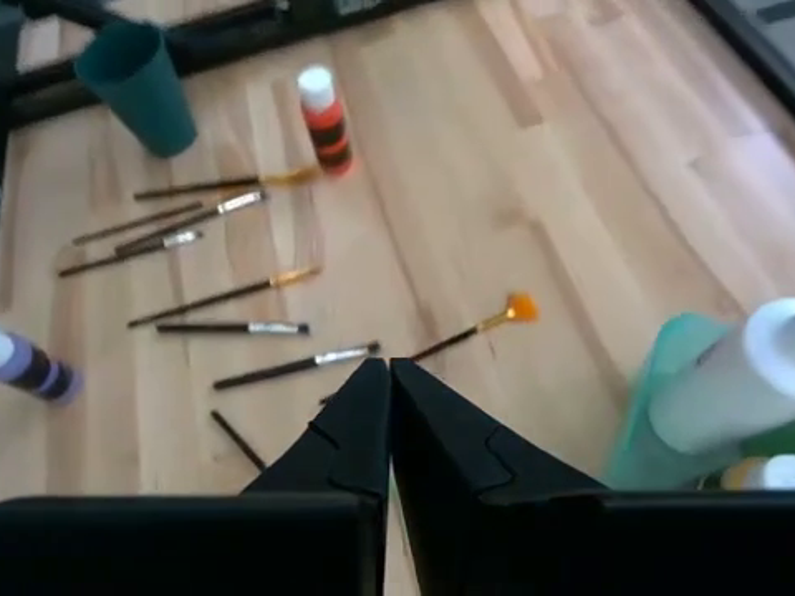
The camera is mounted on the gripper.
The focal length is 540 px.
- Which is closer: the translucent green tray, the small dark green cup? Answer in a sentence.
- That's the translucent green tray.
